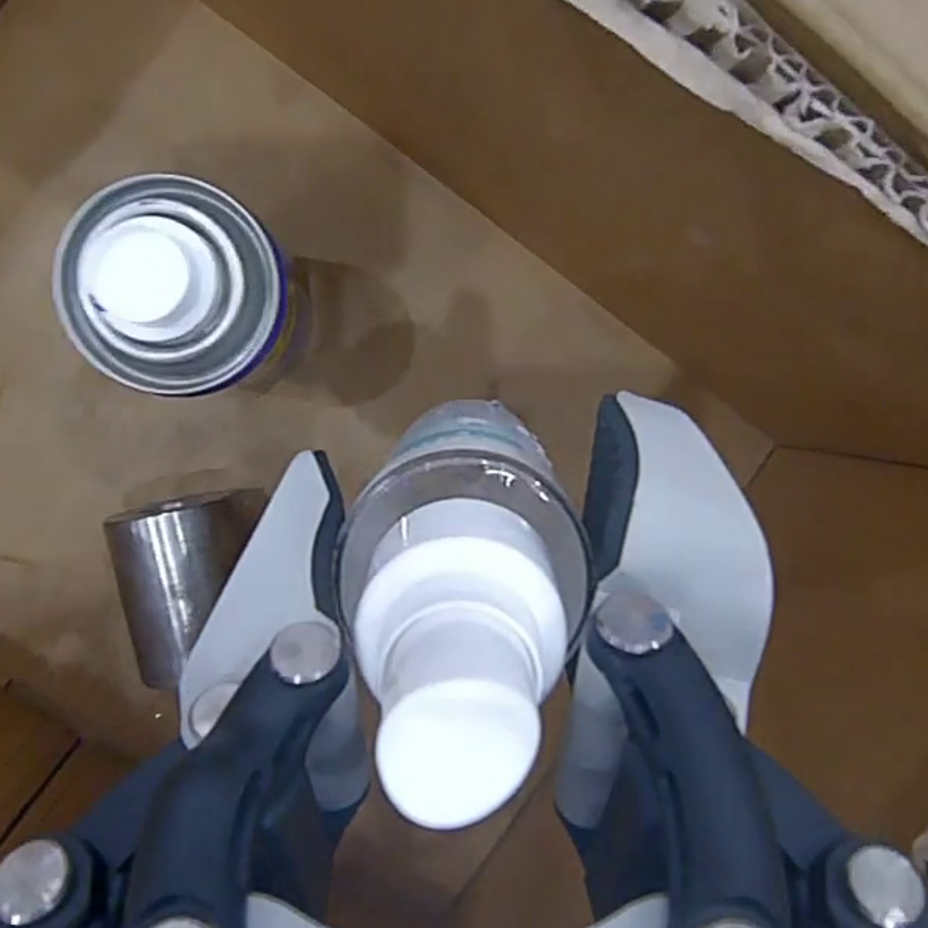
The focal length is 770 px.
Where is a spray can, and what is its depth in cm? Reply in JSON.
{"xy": [169, 299], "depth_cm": 13.8}
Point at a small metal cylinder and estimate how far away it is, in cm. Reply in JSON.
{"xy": [175, 574], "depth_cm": 21.6}
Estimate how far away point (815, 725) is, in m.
0.178
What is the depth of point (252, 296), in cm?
15.1
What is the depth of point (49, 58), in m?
0.227
